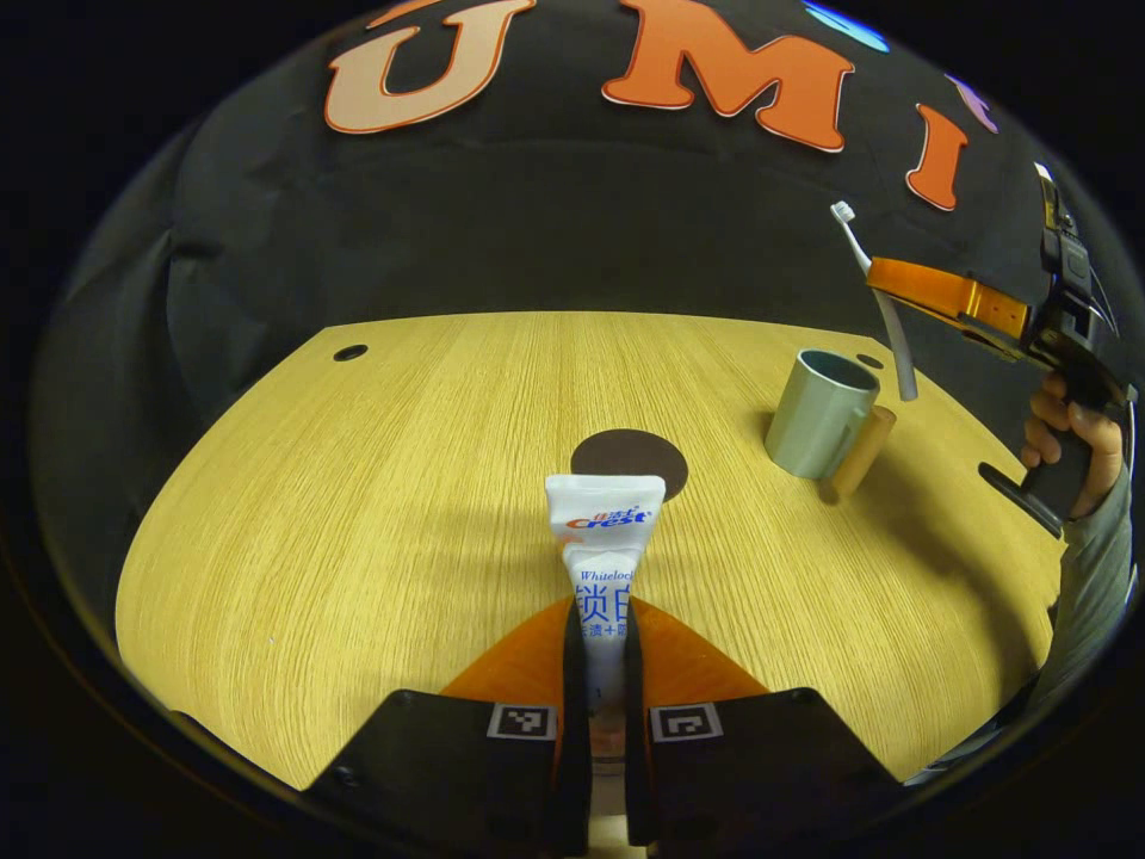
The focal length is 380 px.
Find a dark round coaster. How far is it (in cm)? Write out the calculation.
Position in the image: (619, 451)
Endpoints: (580, 443), (687, 475)
Span in pixels = √((687 − 580)² + (475 − 443)²) = 112 px
Real span ≈ 8.7 cm
Distance = focal length × real span / span in pixels = 380 × 8.7 / 112 = 29.5 cm
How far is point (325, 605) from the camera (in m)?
0.158
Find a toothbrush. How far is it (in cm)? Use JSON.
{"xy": [911, 391], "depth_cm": 17.2}
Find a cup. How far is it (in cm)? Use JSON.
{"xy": [831, 385], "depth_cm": 22.6}
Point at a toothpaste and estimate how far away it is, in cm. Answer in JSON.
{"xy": [604, 508], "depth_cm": 14.4}
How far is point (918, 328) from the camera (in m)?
0.673
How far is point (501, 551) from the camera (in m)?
0.210
